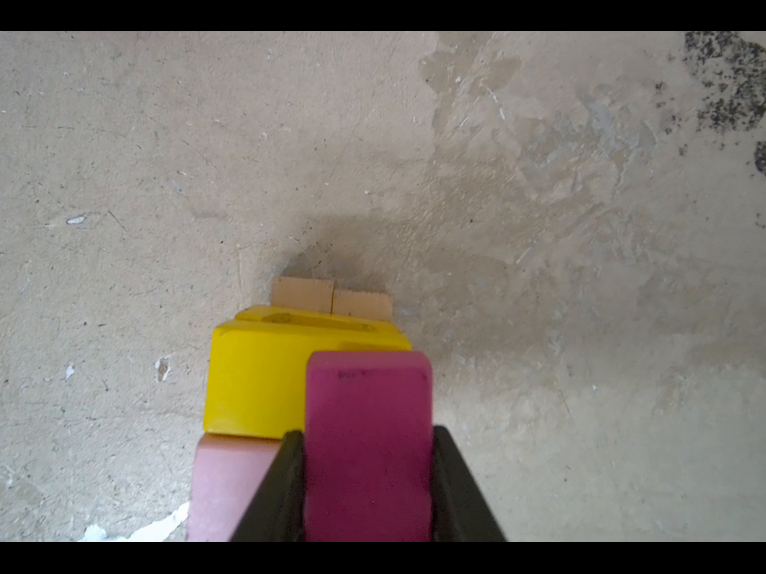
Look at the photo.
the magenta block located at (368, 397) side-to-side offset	right: 0.3 centimetres
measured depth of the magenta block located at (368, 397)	8.5 centimetres
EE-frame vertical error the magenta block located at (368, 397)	up: 1.9 centimetres
